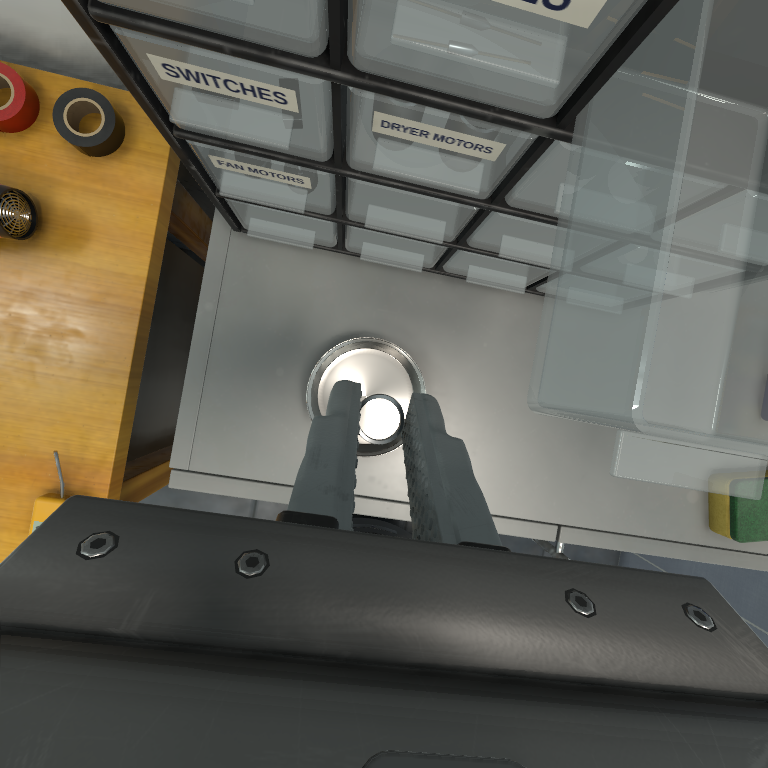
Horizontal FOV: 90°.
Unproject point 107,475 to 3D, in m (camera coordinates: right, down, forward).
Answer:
(-0.312, 0.103, 0.434)

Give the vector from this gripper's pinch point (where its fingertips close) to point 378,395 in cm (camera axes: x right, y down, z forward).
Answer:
(-0.1, -0.5, 0.2)

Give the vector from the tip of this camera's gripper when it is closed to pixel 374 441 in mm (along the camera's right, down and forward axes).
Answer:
(-3, 13, 2)

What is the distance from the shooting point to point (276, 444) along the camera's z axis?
1.228ft

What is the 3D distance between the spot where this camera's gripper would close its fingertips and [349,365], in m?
0.220

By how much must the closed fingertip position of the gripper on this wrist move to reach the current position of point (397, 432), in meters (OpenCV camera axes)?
(0.006, 0.010, 0.002)

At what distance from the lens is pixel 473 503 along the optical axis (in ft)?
0.313

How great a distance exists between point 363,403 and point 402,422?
18 millimetres

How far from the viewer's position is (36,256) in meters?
0.423

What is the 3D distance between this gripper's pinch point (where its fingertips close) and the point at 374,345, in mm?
215

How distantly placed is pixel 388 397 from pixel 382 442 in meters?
0.018

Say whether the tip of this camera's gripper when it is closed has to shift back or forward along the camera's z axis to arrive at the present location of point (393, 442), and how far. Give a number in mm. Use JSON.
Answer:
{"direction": "forward", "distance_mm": 209}

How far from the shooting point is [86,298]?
1.406 ft

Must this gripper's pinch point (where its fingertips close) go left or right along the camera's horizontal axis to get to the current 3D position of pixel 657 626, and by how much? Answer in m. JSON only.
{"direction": "right", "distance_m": 0.043}

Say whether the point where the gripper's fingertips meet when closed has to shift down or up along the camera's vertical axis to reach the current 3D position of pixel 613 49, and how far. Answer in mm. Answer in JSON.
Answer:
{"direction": "up", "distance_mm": 123}

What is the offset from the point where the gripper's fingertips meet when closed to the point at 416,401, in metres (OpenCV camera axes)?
(0.013, -0.003, -0.011)

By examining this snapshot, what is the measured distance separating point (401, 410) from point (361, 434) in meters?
0.019

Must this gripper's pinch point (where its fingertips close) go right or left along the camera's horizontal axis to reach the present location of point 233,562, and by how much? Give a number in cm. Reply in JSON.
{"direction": "left", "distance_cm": 2.1}

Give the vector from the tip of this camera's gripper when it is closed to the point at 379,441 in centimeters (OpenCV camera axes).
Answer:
(-0.1, 1.3, 0.2)

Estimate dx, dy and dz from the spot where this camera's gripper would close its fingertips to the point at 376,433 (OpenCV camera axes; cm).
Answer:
(-0.7, 3.8, 22.0)
